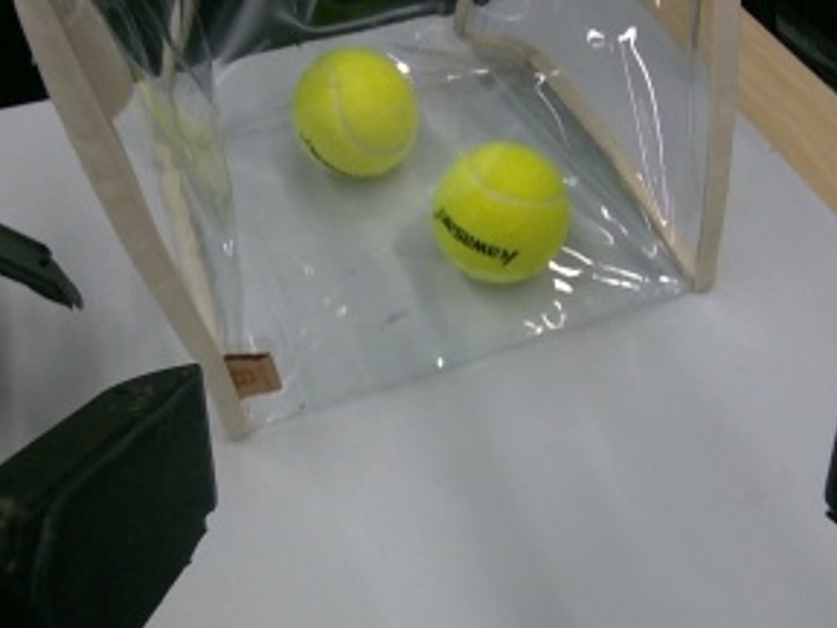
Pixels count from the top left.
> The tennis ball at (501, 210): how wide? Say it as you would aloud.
Six centimetres
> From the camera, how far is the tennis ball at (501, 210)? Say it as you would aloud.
Twenty-eight centimetres
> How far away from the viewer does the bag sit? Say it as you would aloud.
Thirty-three centimetres
